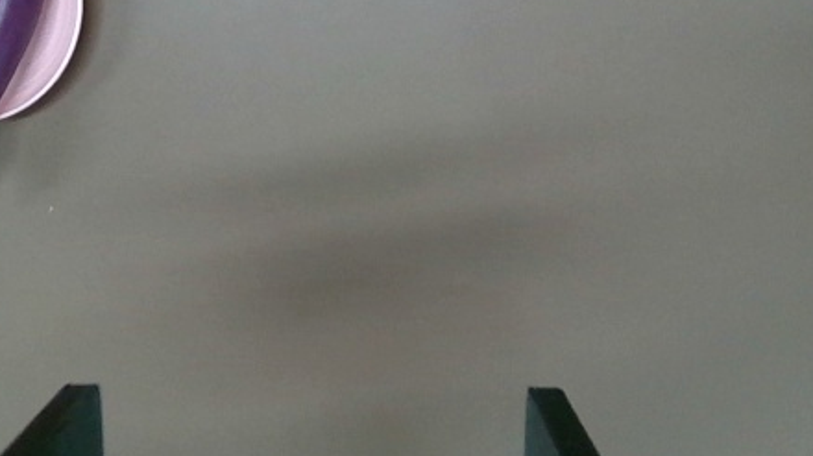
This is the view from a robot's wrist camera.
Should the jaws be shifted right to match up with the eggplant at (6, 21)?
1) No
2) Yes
1
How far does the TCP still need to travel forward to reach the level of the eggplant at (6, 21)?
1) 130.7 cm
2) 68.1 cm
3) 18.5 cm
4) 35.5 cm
4
